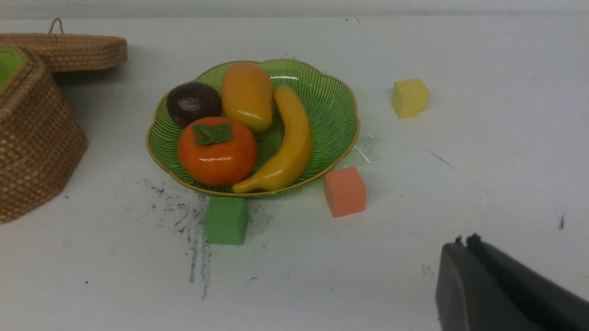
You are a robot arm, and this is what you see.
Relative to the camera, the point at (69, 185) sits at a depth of 19.6 in.
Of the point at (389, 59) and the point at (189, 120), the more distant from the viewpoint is the point at (389, 59).
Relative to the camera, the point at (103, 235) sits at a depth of 17.5 in.
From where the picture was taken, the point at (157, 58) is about 26.6 in away.
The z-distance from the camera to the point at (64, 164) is 19.5 in.
